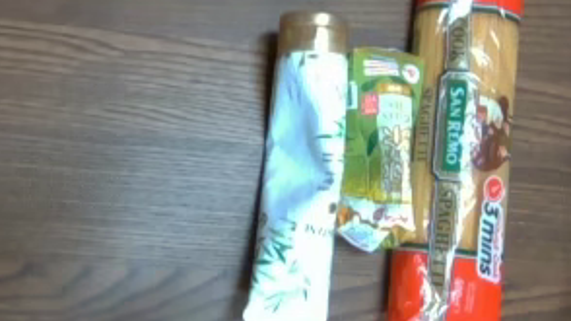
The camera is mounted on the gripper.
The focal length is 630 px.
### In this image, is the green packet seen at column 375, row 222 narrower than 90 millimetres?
Yes

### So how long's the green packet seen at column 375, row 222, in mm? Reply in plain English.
About 138 millimetres, I think.

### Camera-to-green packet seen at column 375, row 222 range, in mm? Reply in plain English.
427 millimetres, roughly.

